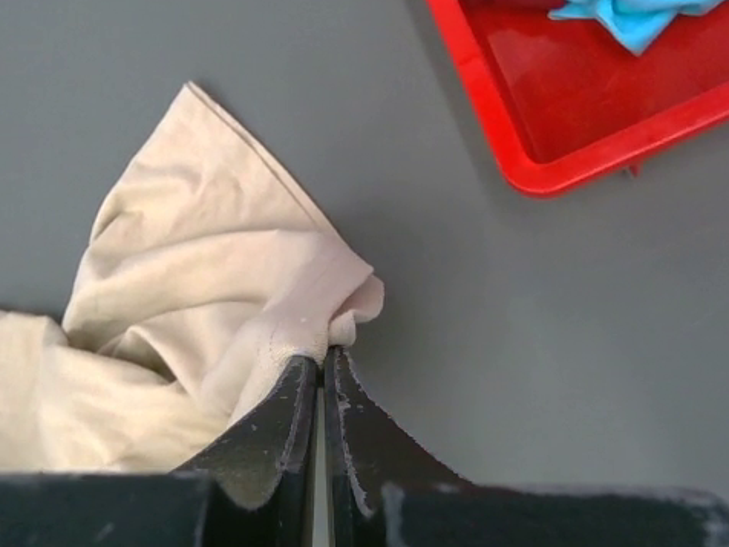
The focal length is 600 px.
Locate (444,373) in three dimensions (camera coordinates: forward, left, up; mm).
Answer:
(358, -47, -59)

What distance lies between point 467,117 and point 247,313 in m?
0.19

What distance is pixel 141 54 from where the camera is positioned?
18.27 inches

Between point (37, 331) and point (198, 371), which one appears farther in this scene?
point (37, 331)

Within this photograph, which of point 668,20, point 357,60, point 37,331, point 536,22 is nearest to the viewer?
point 668,20

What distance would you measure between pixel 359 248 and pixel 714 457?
8.82 inches

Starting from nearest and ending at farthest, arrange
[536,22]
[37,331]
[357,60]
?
1. [536,22]
2. [357,60]
3. [37,331]

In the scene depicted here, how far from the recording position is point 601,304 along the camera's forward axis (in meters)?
0.33

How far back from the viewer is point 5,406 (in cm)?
46.7

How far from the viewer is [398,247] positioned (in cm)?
37.5

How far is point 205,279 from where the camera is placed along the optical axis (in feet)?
1.37

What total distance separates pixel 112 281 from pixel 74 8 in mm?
255

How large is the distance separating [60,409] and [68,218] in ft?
0.51

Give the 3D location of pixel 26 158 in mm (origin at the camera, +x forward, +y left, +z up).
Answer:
(498, 289, 98)

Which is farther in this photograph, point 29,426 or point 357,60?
point 29,426

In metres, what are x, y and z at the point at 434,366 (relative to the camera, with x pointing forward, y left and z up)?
(0.361, -0.041, -0.056)

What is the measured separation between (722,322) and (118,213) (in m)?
0.41

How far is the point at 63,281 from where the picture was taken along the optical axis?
0.47m

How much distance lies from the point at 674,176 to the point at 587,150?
9.1cm

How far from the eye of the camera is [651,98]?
33.2 cm

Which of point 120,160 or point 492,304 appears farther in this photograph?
point 120,160

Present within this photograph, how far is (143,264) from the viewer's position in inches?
16.26

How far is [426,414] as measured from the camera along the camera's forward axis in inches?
14.16
